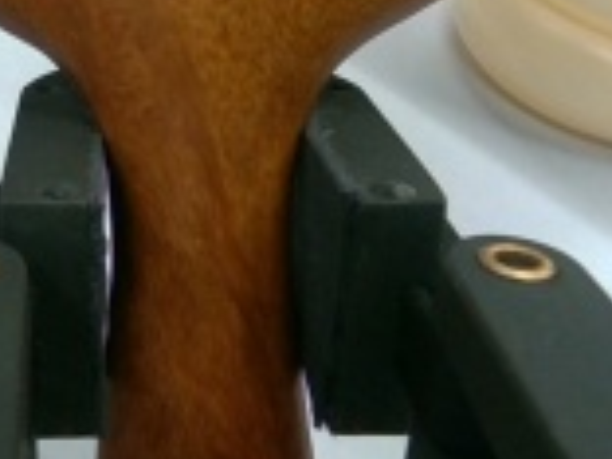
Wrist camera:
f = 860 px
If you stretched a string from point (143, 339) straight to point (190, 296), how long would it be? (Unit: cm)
Best guess: 0.6 centimetres.

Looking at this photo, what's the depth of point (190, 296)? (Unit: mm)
I'd estimate 83 millimetres.

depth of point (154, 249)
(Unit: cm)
About 8.4 centimetres.

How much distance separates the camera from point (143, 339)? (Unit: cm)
It's 8.2 centimetres away.

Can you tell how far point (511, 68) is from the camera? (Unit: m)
It's roughly 0.258 metres from the lens.

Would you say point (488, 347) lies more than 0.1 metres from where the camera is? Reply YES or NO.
NO.

